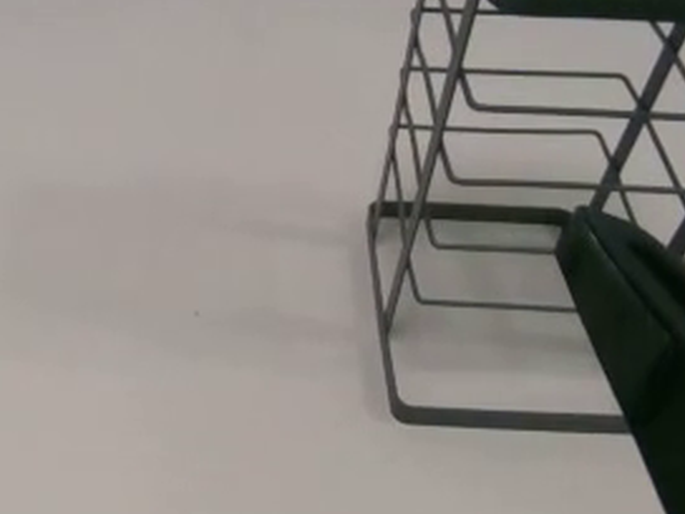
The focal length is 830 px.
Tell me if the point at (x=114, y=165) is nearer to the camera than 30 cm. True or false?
false
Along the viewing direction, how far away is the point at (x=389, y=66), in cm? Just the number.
63.7
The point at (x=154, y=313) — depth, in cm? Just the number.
41.0
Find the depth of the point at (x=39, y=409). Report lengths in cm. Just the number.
35.6
